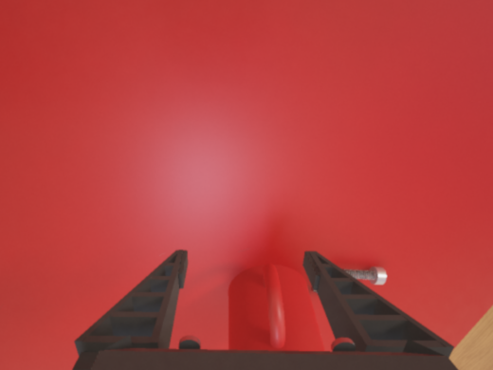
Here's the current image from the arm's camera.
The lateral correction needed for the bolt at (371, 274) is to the right.
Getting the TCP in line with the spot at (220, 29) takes 1.2 centimetres to the left and 9.0 centimetres up.
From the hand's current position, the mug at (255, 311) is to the right.
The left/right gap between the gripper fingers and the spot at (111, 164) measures 8.7 centimetres to the left.
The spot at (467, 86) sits 16.5 centimetres from the gripper's fingertips.
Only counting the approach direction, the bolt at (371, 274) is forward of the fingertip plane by 10.3 centimetres.
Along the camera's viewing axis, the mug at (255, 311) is 22.4 centimetres out.
